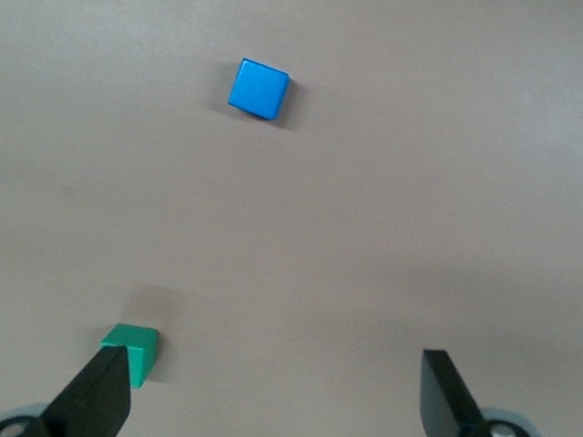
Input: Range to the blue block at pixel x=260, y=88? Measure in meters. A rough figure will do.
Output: ~0.51 m
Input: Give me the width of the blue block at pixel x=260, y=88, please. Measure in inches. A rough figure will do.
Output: ~2 in
